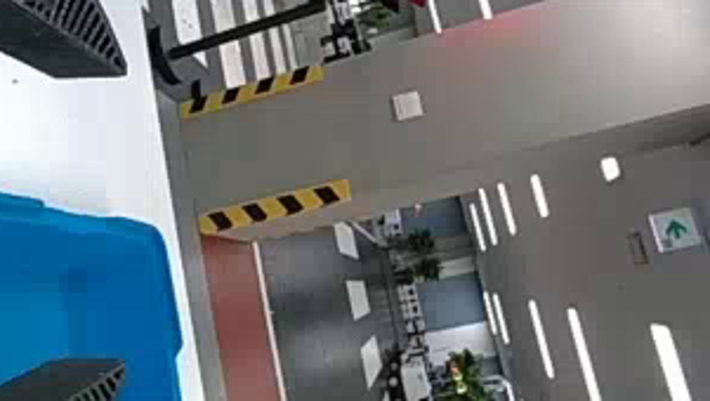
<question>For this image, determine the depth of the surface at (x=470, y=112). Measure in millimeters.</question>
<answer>2465 millimeters</answer>
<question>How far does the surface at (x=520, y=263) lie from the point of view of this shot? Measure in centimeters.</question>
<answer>835.0 centimeters</answer>
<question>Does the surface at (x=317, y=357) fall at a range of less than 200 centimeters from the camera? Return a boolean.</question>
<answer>False</answer>
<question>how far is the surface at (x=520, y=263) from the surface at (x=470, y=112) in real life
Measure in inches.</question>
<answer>251.7 inches</answer>
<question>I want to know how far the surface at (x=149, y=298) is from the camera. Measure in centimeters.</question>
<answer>46.4 centimeters</answer>
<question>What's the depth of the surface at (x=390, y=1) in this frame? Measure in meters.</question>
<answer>7.630 meters</answer>
